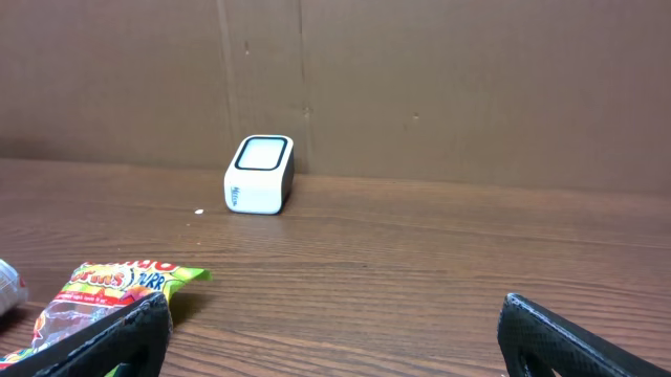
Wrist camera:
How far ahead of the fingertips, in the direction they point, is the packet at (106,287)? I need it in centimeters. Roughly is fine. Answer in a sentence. Looking down the gripper's axis, the fingertips are behind the packet at (106,287) by 17 centimeters.
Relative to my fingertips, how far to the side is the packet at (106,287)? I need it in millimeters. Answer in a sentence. To be in line with the packet at (106,287), the fingertips should slide 209 millimeters to the left.
